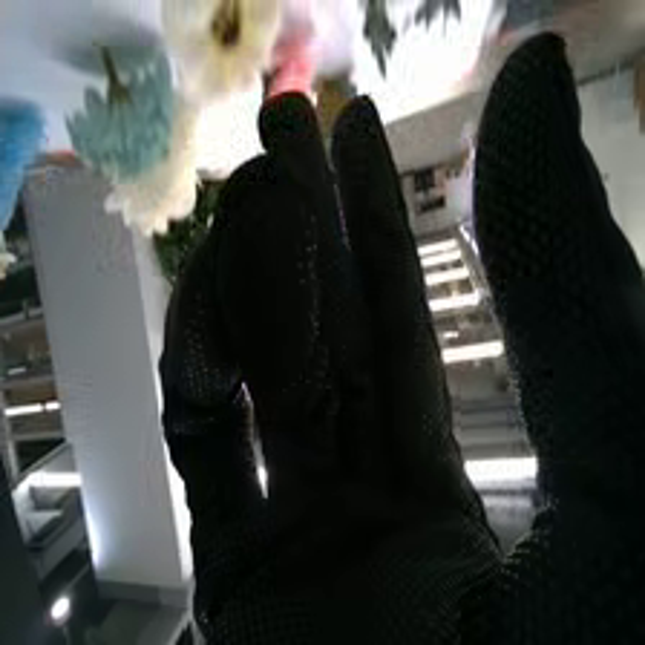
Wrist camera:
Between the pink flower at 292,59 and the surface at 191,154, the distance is 0.08 metres.
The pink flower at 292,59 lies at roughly 0.19 metres from the camera.
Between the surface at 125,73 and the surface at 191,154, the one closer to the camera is the surface at 125,73.
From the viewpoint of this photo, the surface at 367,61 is 0.22 metres away.
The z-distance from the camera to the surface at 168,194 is 0.22 metres.
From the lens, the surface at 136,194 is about 0.22 metres away.
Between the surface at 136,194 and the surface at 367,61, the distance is 0.16 metres.
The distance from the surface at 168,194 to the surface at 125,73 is 0.06 metres.
